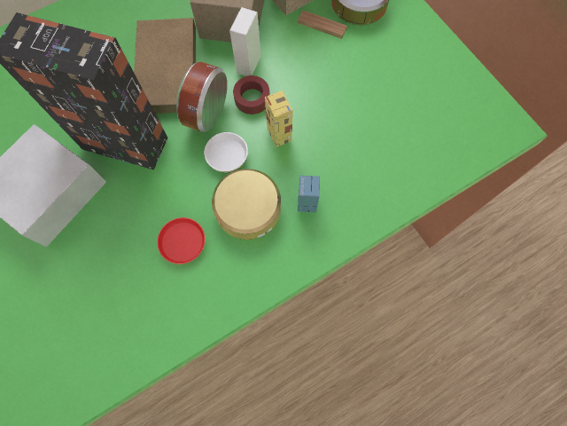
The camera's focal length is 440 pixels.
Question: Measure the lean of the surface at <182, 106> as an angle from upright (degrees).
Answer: 36

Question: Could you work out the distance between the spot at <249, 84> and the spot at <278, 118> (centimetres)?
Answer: 11.7

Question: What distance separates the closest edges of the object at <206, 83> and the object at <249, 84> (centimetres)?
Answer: 0.9

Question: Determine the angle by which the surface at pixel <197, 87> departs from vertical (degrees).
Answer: 74

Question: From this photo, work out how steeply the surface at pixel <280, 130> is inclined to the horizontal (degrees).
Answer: 90

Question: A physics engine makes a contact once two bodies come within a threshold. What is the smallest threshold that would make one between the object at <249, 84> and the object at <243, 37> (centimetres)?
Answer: 1.0

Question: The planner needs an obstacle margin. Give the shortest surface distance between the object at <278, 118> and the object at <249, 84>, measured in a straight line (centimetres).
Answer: 2.8

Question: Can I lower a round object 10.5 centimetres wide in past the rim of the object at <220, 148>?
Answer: no

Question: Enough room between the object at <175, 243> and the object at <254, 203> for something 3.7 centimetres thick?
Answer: no

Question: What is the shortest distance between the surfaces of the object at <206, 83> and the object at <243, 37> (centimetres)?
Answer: 3.5

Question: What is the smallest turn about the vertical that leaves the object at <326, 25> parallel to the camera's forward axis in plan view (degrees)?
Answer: 65

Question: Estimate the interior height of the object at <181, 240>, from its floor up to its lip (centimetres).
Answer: 0.7

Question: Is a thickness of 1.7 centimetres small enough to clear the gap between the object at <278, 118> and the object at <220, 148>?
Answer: yes

